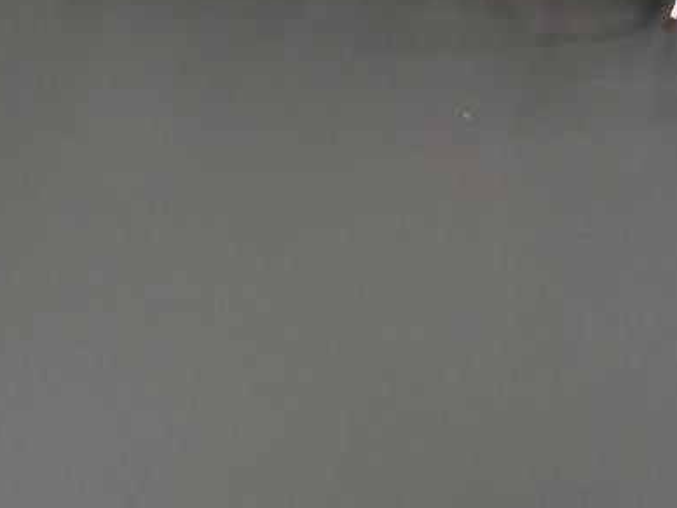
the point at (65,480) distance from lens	408 mm
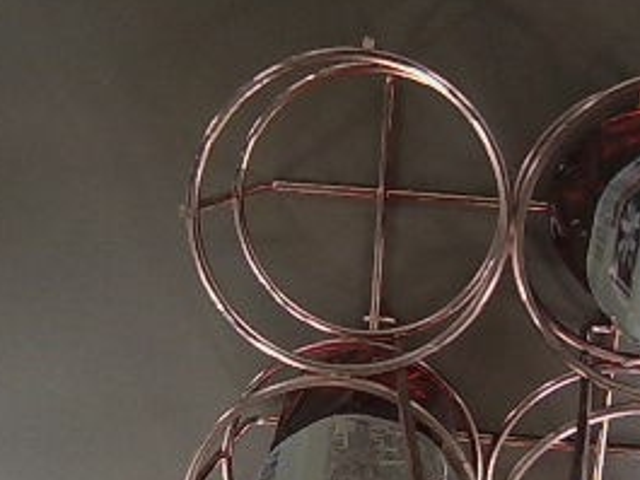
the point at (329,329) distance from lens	413 mm
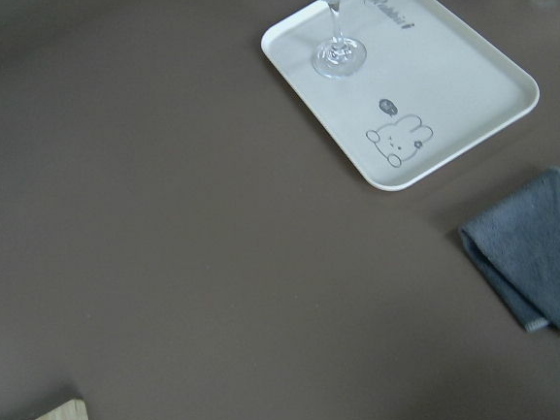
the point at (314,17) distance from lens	623 mm
